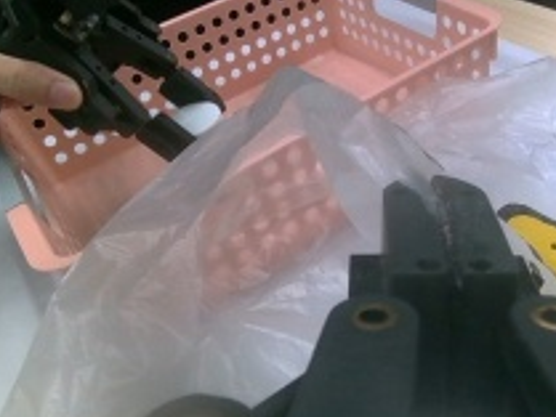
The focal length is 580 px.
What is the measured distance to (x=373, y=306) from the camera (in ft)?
0.239

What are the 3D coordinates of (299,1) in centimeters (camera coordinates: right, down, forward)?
(1.9, -17.8, 49.3)

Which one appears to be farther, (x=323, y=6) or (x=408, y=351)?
(x=323, y=6)

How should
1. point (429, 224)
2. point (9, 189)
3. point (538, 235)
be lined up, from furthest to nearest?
point (9, 189)
point (538, 235)
point (429, 224)

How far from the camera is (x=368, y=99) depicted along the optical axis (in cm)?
31.0

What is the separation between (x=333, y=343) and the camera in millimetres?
66

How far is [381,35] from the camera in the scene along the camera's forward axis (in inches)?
18.01

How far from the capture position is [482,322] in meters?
0.077

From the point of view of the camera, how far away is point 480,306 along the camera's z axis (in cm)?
7.6

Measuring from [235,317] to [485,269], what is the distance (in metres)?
0.243

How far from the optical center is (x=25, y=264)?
416 millimetres

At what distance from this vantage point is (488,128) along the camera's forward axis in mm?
354

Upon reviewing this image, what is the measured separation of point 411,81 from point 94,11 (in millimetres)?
172

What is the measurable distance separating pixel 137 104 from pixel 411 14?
0.681 feet

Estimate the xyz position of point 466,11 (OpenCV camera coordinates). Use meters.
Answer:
(0.122, -0.128, 0.356)

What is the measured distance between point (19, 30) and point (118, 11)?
0.074 metres

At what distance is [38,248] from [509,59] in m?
0.379

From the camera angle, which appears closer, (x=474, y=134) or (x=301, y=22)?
(x=474, y=134)

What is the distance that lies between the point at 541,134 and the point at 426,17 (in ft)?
0.399

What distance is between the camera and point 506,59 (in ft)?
1.520

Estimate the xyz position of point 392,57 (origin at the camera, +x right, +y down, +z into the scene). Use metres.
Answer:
(0.093, -0.123, 0.455)

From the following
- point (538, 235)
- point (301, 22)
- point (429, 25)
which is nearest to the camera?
point (538, 235)

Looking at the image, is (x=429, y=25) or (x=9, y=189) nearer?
(x=9, y=189)
